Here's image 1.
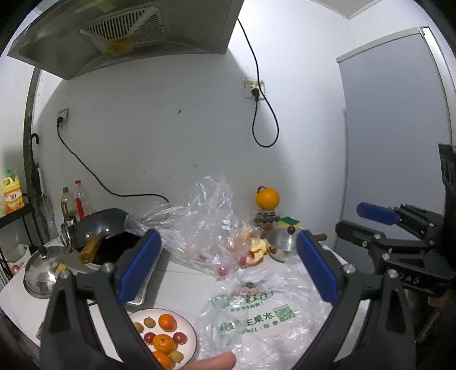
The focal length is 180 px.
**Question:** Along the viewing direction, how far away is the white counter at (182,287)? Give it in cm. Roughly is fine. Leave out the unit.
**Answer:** 42

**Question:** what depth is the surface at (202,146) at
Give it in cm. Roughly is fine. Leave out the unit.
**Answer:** 72

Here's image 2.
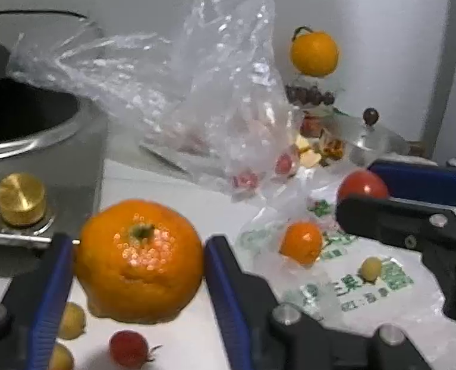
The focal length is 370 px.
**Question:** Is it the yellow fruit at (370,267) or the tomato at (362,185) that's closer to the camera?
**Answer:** tomato

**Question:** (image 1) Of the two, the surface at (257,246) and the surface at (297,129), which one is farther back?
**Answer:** surface at (297,129)

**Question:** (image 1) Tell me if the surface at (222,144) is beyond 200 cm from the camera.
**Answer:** no

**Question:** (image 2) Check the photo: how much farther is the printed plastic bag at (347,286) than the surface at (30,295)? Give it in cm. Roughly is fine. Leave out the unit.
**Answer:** 28

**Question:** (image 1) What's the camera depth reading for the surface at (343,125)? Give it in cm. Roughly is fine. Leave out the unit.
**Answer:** 81

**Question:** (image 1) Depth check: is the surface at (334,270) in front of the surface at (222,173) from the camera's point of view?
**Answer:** yes

